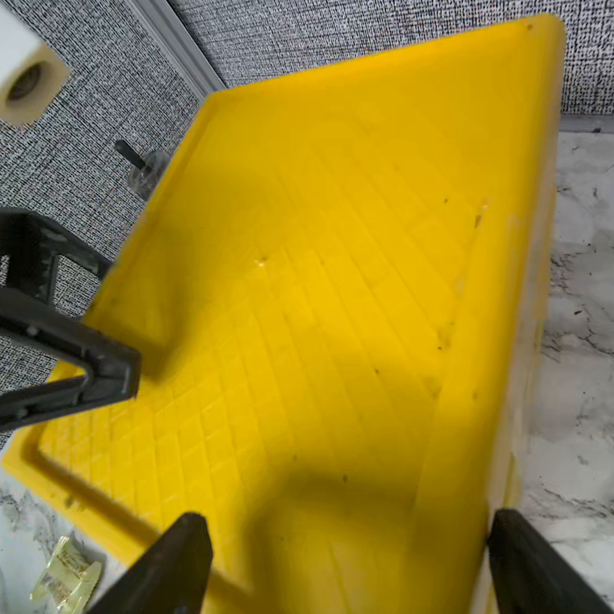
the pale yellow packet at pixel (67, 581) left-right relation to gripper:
left
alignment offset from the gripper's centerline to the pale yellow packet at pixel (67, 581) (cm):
28 to the left; 30 down
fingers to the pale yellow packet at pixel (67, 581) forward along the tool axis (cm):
17
